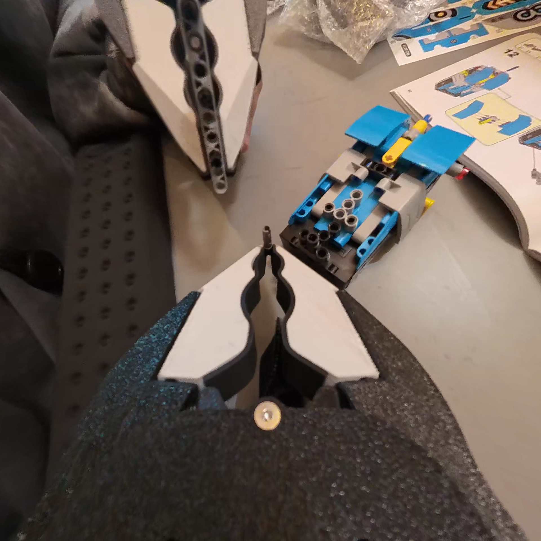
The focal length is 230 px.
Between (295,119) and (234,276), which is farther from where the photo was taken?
(295,119)

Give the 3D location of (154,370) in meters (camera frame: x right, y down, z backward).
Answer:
(-0.033, 0.029, -0.065)

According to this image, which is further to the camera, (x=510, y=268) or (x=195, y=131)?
(x=510, y=268)

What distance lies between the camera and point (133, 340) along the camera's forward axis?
0.167m

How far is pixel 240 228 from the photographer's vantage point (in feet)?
0.675

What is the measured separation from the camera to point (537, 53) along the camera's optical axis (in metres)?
0.196

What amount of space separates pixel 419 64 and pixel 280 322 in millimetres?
286

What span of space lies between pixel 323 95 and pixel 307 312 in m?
0.255

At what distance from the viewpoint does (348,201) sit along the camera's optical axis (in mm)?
138

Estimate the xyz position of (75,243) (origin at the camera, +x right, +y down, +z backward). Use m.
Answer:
(-0.180, -0.025, -0.210)

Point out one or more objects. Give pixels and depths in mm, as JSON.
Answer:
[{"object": "open instruction booklet", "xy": [483, 117], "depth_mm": 182}, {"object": "grey table", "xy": [424, 322], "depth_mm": 152}, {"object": "beam", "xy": [205, 102], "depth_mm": 95}, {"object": "crumpled plastic bag", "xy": [336, 24], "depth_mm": 232}, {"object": "small dark pin", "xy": [267, 235], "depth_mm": 141}]

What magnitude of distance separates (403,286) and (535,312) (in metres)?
0.075

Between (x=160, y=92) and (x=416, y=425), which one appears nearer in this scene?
(x=416, y=425)

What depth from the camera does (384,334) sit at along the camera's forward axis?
7.6 centimetres

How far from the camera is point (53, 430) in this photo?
0.156m

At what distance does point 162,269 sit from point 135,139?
0.161m

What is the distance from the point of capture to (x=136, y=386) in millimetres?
61

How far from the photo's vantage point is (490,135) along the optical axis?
0.172m
